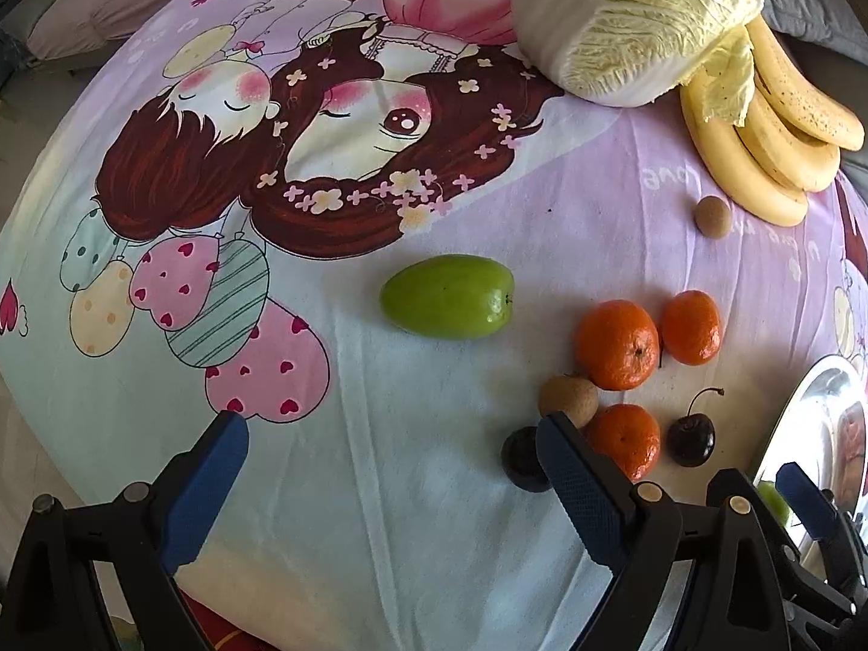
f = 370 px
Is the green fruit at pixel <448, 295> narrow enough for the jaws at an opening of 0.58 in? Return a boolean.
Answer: false
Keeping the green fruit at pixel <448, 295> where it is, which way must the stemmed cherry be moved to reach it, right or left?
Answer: left
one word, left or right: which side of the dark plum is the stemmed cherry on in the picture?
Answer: right
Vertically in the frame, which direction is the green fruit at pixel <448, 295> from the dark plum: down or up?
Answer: up
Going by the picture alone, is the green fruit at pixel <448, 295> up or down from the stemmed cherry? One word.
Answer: up
